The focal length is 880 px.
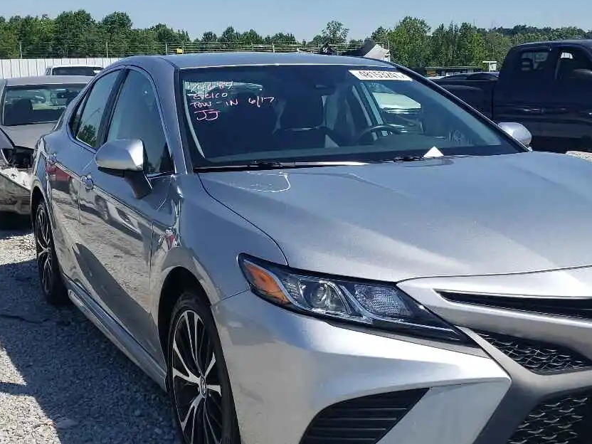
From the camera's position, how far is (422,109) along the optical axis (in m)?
4.41

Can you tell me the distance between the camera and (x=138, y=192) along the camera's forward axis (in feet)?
12.7

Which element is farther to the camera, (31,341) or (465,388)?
(31,341)

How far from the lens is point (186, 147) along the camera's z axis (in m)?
3.77

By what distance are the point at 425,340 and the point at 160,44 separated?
43.8 metres

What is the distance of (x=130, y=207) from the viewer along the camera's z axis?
399cm

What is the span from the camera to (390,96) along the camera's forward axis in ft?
14.6

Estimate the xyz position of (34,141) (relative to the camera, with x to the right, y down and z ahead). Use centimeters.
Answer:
(-269, -83, 912)

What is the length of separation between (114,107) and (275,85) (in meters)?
1.11

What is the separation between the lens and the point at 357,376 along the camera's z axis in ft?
8.49

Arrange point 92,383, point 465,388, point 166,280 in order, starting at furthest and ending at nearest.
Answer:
point 92,383
point 166,280
point 465,388

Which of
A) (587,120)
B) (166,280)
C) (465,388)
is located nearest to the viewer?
(465,388)

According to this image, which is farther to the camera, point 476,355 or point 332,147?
point 332,147

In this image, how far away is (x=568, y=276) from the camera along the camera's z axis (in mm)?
2639

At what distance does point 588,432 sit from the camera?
8.64ft

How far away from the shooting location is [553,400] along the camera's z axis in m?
2.57

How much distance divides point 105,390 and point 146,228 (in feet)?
3.87

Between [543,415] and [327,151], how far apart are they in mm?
1667

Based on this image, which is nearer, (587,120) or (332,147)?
(332,147)

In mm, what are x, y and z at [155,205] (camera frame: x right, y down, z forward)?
(-589, -67, 3702)

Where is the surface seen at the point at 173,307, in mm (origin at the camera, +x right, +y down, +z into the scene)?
(-491, 340, 3538)

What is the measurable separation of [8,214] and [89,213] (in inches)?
197

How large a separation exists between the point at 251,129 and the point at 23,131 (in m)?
6.15
